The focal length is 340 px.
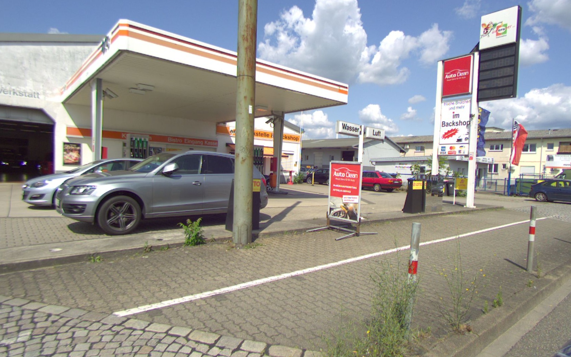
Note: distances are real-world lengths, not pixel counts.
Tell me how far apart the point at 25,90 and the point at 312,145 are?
45376mm

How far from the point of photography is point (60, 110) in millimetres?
18504

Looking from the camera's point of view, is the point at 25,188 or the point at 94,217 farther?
the point at 25,188

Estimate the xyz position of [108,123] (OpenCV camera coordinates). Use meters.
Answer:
(-10.19, -3.05, 20.01)

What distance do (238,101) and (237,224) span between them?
6.63ft

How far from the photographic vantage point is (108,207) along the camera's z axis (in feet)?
20.6

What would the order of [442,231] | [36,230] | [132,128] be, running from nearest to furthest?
[36,230], [442,231], [132,128]

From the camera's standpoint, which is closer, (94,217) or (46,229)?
(94,217)

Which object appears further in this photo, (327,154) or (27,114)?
(327,154)

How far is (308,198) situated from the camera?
15.8 meters

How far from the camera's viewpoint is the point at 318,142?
61.9m

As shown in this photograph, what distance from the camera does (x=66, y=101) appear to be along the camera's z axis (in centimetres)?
1850

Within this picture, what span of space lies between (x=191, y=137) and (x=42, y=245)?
18.6 m

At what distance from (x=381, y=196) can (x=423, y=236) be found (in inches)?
497

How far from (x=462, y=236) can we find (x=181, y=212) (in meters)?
6.13

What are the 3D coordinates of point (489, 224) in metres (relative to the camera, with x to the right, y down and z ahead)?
(5.76, 1.25, 9.54)

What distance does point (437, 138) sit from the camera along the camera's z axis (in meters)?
14.7

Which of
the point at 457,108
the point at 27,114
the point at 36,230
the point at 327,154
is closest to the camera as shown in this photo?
the point at 36,230

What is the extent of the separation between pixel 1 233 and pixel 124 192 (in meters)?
2.12

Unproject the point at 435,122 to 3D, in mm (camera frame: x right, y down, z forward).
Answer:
(6477, -2299, 14643)

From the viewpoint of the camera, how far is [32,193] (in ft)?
30.8

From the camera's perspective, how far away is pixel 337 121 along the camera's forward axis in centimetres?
841

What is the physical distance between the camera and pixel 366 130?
9101mm
